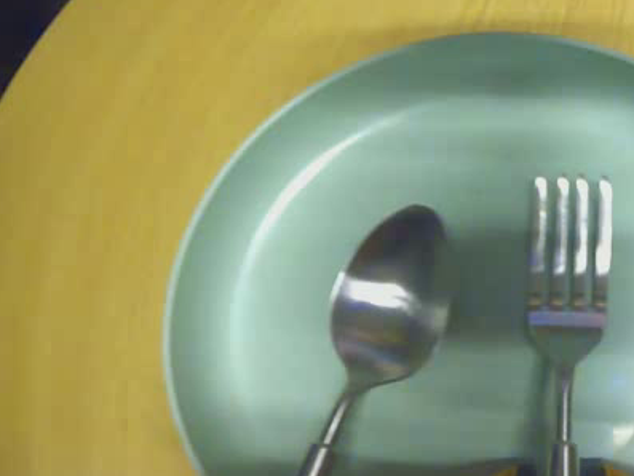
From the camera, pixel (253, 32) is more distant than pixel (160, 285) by 38 mm.
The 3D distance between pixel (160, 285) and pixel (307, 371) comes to 91 mm.
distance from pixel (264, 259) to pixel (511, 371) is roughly 96 mm
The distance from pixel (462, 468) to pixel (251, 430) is 72 mm.
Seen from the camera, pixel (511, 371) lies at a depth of 142 mm.
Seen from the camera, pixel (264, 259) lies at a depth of 188 mm.
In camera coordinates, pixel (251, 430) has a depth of 169 mm.
